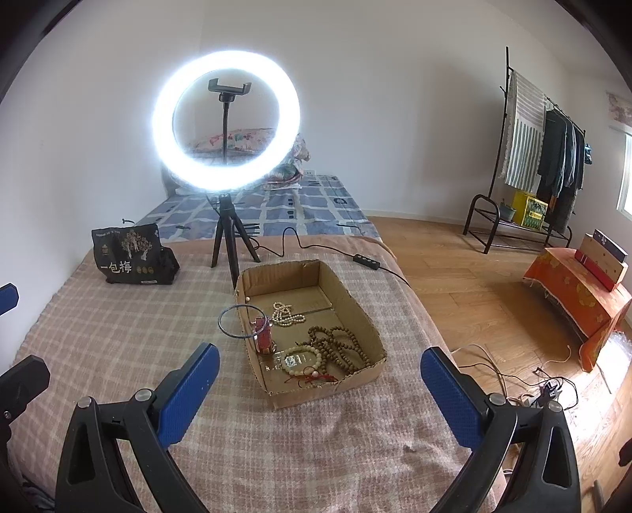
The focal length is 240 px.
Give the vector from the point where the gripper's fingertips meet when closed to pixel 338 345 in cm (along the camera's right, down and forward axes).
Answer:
(3.1, 7.4, 23.6)

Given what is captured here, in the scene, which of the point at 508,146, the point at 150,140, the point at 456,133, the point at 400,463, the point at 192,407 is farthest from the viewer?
the point at 456,133

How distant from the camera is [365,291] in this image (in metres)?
0.504

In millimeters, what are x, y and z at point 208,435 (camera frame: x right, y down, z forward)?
(-140, 206, 238)

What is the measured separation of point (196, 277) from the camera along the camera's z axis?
514 mm

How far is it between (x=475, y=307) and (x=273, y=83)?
3.872 feet

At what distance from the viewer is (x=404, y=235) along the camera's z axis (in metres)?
1.602

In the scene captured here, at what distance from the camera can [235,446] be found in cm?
23.1

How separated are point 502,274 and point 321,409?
5.147 ft

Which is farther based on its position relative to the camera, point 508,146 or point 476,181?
point 476,181

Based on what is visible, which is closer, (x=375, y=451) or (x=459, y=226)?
(x=375, y=451)

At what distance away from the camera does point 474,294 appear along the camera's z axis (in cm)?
107.7

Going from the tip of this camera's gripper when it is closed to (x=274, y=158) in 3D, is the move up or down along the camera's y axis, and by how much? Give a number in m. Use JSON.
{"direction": "up", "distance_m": 0.243}

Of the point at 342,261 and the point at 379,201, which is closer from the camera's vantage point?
the point at 342,261

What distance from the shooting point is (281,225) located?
810 millimetres

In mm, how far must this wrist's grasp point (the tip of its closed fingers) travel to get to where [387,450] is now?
229

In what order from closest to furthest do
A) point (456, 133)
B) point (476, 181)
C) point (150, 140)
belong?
1. point (150, 140)
2. point (456, 133)
3. point (476, 181)

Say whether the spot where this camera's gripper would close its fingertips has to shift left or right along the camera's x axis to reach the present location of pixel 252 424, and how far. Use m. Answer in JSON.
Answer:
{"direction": "left", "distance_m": 0.085}

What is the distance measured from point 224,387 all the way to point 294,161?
1.110 metres

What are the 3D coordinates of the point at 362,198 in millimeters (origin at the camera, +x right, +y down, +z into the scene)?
(339, -586, 1787)

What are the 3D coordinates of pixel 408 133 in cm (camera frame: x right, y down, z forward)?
(67.2, -104.8, 149.2)

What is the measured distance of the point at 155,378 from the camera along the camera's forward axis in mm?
290

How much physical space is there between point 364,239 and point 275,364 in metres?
0.505

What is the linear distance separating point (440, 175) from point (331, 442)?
2020mm

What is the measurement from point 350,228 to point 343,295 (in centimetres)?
46.6

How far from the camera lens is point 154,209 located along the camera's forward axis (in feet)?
3.241

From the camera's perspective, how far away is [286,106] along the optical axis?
333mm
